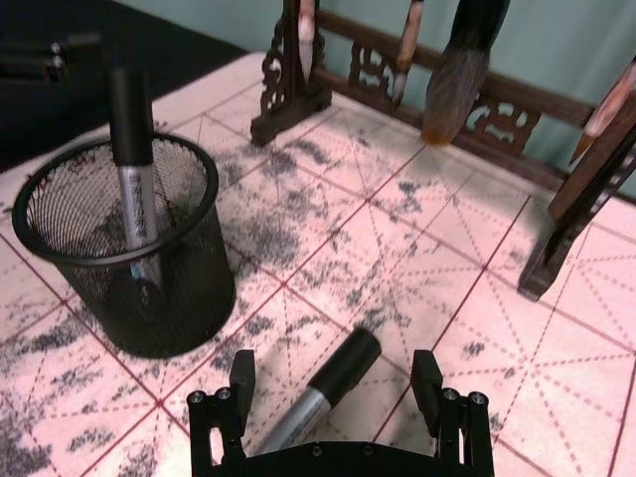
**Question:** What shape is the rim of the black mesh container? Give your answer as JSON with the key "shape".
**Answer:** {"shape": "round"}

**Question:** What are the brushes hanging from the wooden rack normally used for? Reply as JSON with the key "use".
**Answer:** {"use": "calligraphy or ink painting"}

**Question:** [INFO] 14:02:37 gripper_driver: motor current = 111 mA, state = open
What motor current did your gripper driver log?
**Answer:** 111 mA

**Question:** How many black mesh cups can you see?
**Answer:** There is one black mesh cup.

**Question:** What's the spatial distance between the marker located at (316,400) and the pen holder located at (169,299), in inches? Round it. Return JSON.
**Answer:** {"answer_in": 4}

